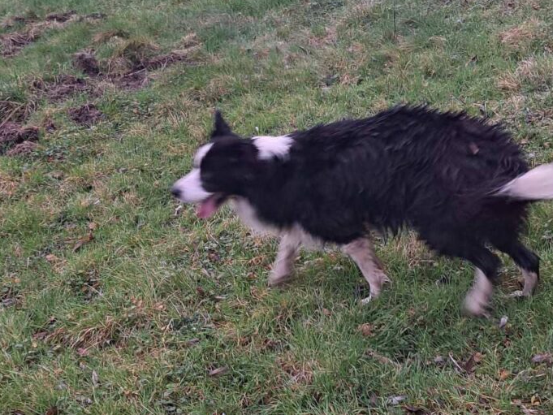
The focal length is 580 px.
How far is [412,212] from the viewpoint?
127 inches

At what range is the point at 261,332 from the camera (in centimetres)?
353

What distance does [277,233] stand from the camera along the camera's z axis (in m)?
3.87

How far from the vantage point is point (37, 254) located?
193 inches

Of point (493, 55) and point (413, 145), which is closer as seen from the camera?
point (413, 145)

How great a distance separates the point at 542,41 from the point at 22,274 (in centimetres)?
580

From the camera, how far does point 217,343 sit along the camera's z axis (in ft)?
11.4

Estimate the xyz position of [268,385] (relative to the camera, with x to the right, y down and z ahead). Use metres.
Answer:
(-0.04, 0.96, 3.15)

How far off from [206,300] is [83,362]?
0.84 meters

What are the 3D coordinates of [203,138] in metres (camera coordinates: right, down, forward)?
(-0.76, -0.72, 6.12)

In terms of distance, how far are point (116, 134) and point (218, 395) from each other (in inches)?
169

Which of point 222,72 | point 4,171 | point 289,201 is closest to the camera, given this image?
point 289,201

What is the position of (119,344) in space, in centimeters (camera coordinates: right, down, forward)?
(-99, 87, 372)

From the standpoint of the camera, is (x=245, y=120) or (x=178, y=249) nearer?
(x=178, y=249)

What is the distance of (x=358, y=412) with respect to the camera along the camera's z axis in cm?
286

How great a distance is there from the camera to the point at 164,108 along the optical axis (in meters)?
6.95

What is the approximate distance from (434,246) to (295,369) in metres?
1.03

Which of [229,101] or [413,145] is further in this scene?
[229,101]

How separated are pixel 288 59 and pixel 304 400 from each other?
17.8 ft

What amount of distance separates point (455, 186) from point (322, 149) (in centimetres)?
87

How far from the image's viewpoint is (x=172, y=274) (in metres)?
4.11

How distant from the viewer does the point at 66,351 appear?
12.2ft

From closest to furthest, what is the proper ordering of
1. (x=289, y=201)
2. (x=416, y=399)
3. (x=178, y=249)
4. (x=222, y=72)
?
(x=416, y=399) → (x=289, y=201) → (x=178, y=249) → (x=222, y=72)
